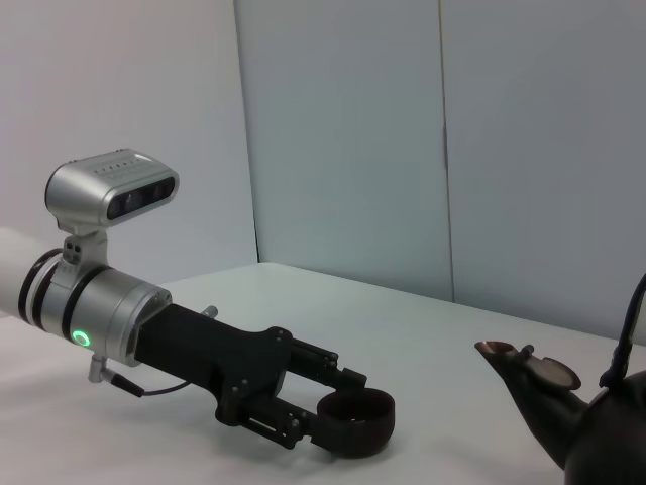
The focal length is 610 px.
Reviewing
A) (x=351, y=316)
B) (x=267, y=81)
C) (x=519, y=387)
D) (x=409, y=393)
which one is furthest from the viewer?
(x=267, y=81)

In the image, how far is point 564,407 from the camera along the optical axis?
0.280 metres

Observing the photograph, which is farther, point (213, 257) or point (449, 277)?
point (213, 257)

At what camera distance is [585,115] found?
57.1cm

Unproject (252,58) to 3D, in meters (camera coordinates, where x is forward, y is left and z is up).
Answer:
(0.945, 0.118, 0.286)

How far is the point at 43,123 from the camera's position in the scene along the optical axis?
0.791 meters

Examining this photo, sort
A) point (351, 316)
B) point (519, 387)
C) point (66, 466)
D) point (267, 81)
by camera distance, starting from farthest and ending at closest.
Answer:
point (267, 81)
point (351, 316)
point (66, 466)
point (519, 387)

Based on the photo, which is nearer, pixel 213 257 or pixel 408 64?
pixel 408 64

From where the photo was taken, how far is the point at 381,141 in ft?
2.554

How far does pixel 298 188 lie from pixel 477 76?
0.353 m

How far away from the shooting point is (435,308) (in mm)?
700

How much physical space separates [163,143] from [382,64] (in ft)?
1.143

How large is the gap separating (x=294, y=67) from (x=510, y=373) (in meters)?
0.675

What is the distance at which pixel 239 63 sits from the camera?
3.175 feet

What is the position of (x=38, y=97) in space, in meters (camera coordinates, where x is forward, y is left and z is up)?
(0.784, 0.369, 0.186)

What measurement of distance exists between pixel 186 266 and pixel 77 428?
0.497m

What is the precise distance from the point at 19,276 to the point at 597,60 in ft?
1.650

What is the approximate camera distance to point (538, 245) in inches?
25.09

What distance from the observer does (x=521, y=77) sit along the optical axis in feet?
2.018

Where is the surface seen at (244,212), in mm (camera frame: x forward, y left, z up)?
(1002, 139, 51)

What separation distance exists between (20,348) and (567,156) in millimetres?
598

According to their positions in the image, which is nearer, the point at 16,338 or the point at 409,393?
the point at 409,393

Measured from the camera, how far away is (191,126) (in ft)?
3.029
